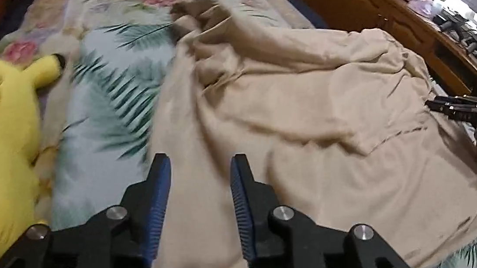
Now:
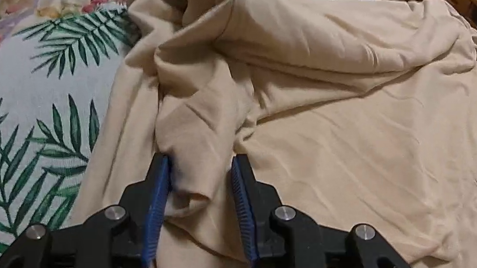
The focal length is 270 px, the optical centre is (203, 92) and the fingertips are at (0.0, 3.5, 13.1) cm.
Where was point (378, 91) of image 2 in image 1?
[307, 73]
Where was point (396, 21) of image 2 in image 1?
[331, 42]
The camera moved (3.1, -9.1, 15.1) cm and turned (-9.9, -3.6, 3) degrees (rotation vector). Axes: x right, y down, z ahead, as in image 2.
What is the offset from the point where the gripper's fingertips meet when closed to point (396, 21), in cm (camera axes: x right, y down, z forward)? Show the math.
In image 1: (331, 42)
Lens distortion: too large to triangulate
Depth ≈ 22.2 cm
Right of the camera ≈ 20.4 cm
Down from the camera ≈ -7.6 cm
Offset = (right, down, depth) − fingertips = (20.4, -7.6, 22.2) − (0.0, 3.5, 13.1) = (20.4, -11.1, 9.1) cm
If I closed now, would that point be between the fingertips? no
